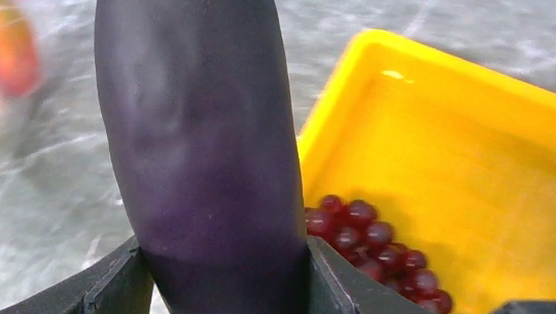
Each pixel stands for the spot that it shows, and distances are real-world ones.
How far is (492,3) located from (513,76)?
0.07 meters

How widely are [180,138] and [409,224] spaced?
0.31m

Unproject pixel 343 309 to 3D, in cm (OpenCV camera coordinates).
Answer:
(1.3, 3.1, 8.8)

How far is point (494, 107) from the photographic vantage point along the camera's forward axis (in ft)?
1.19

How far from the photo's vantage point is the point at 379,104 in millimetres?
411

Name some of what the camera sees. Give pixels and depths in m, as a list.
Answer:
- purple eggplant (201, 149): 0.103 m
- tray (463, 149): 0.387 m

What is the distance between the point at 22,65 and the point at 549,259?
1.627 ft

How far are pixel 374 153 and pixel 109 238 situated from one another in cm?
26.2

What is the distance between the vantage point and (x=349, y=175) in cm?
39.8

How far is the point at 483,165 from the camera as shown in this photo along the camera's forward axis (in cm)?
38.1

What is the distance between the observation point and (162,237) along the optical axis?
0.374 feet

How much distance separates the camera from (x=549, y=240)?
0.36 metres

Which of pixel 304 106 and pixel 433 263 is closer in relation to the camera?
pixel 433 263

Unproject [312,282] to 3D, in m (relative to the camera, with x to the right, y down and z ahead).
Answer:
(0.010, 0.037, 0.129)

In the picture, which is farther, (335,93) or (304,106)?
(304,106)

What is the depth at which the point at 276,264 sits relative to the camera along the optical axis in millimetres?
121

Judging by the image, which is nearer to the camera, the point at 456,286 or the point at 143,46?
the point at 143,46

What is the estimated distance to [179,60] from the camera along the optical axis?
9.7 centimetres
